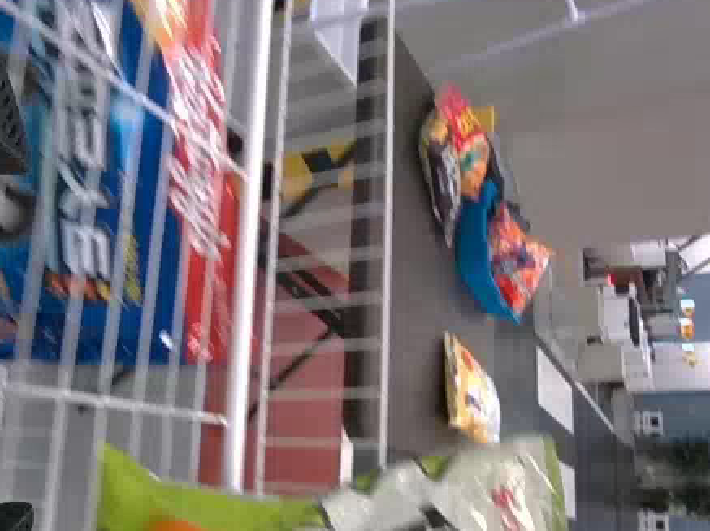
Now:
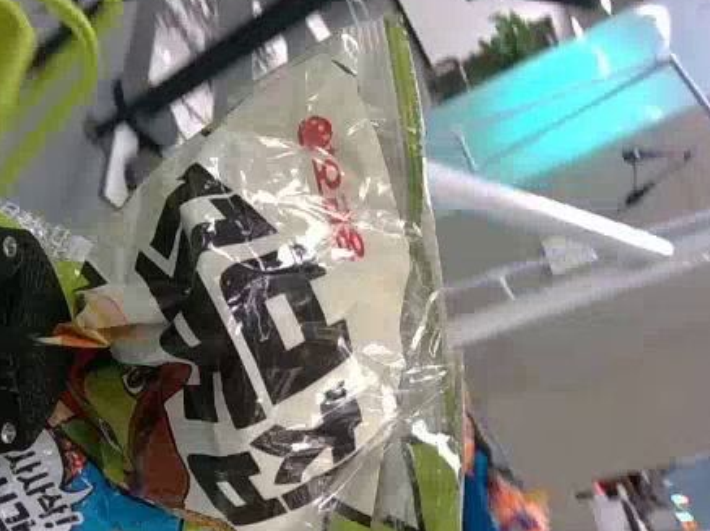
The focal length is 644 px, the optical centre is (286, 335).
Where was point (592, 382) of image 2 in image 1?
[636, 125]
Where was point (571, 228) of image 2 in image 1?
out of view
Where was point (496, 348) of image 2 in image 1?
[539, 73]
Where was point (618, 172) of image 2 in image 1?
out of view
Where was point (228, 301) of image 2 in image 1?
moved
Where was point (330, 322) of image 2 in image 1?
moved
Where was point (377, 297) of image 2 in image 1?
moved
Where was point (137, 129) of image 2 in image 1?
out of view
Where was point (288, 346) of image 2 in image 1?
moved
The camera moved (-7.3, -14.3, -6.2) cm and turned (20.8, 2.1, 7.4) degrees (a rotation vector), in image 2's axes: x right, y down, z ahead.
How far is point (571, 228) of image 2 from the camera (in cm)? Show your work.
Match in image 1: out of view, so can't triangulate
Depth ≈ 40.8 cm
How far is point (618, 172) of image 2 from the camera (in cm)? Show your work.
Match in image 1: out of view, so can't triangulate
Depth ≈ 171.3 cm
